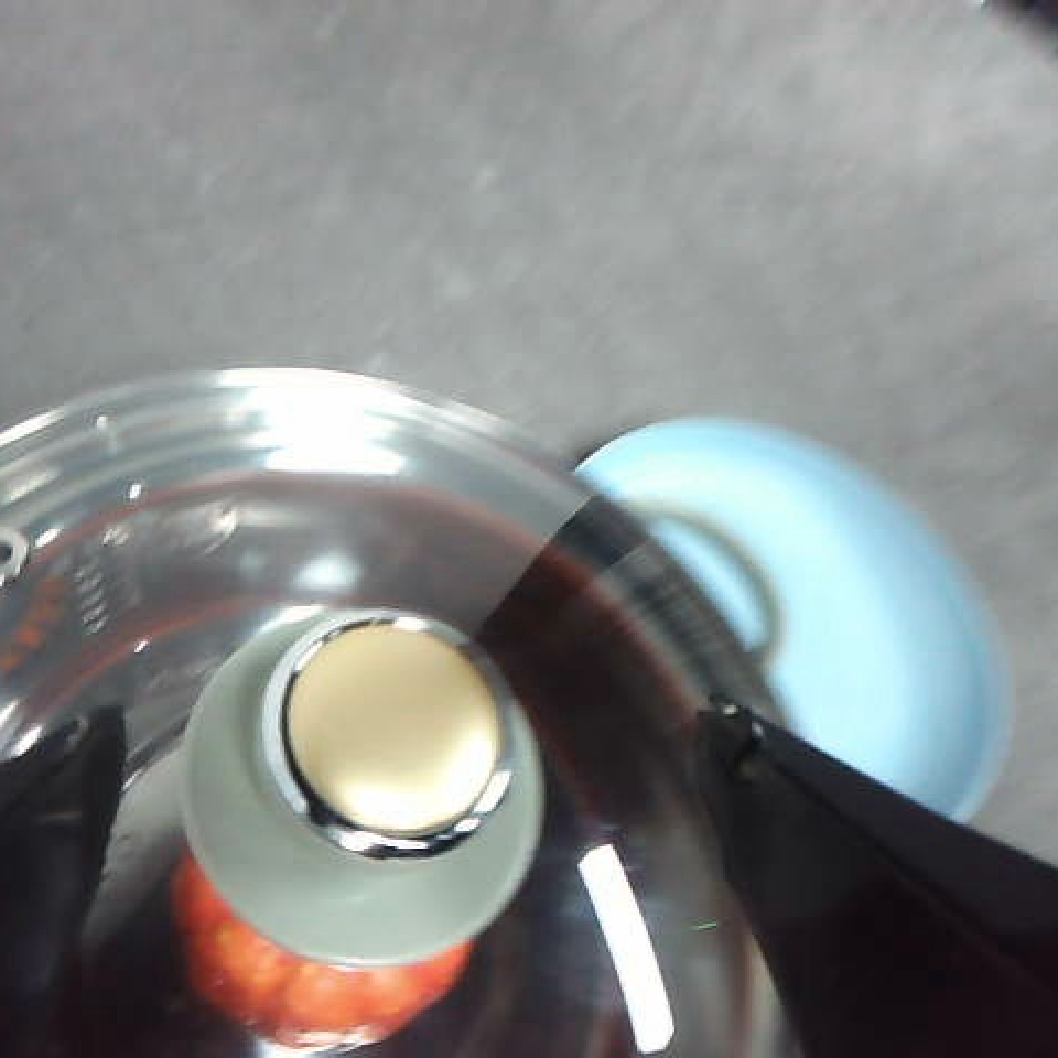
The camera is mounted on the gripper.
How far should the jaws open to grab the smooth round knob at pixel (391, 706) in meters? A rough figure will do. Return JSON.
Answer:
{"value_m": 0.04}
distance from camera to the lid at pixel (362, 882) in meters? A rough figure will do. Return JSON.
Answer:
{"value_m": 0.19}
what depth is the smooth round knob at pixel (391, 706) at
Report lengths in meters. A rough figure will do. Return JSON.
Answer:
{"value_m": 0.18}
